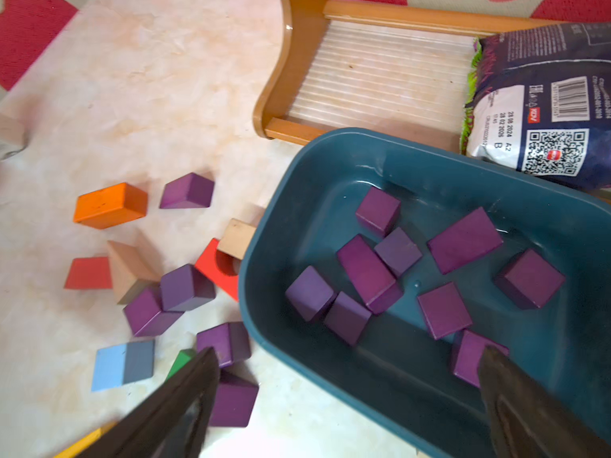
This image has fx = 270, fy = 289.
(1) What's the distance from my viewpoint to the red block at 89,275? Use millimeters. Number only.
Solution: 273
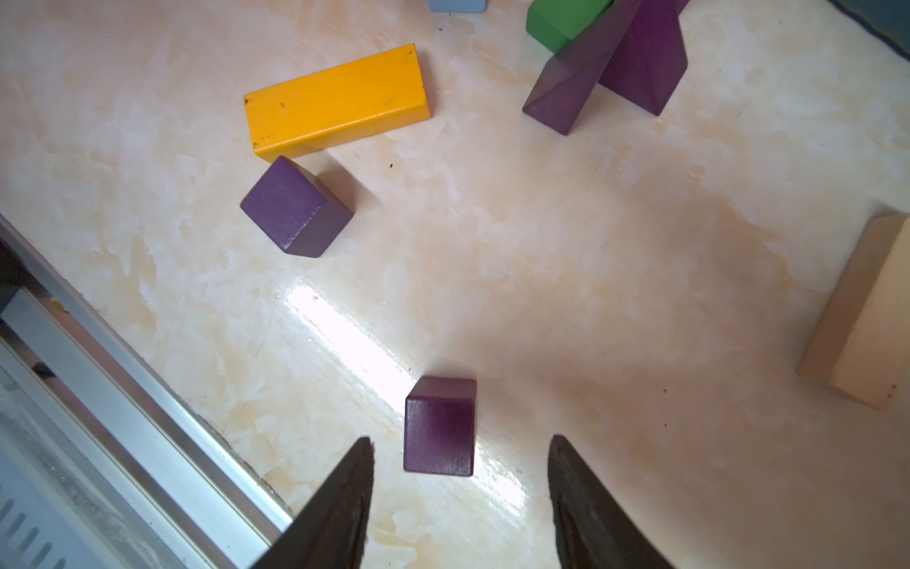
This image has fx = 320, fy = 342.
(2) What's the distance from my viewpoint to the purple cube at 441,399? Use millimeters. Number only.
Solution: 133
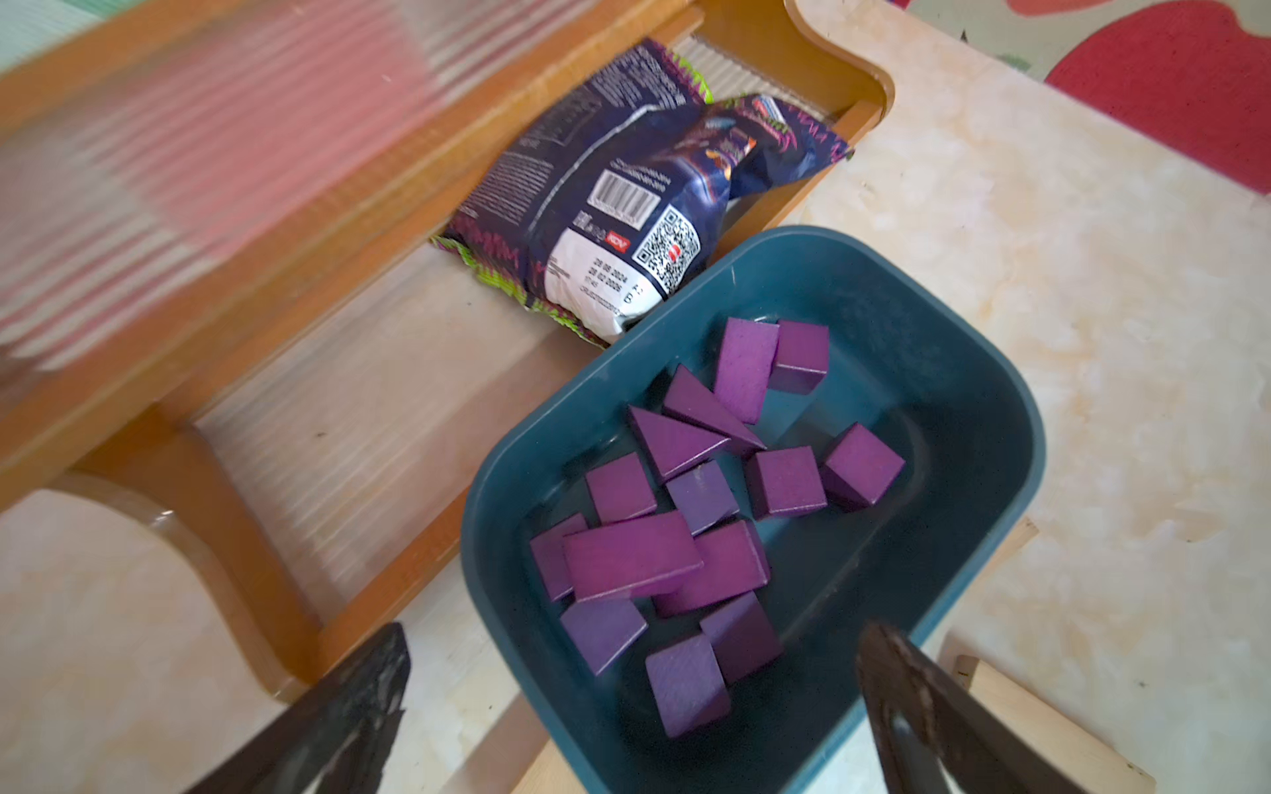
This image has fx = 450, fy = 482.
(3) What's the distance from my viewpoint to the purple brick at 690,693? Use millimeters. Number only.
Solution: 197
